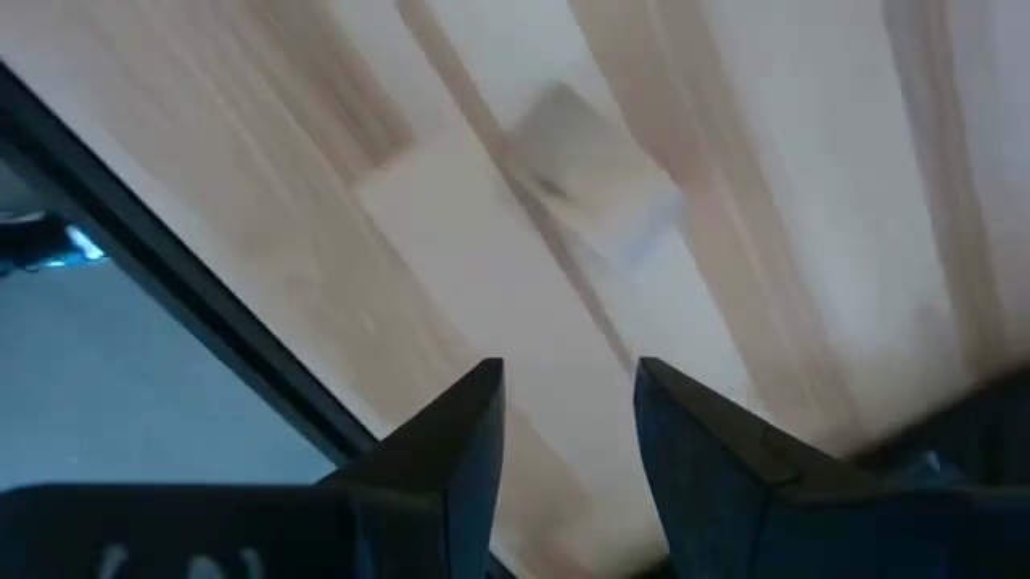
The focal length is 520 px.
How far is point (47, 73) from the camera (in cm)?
13.8
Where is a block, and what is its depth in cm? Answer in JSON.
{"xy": [588, 168], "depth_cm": 17.6}
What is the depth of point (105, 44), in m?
0.138
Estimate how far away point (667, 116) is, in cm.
17.4
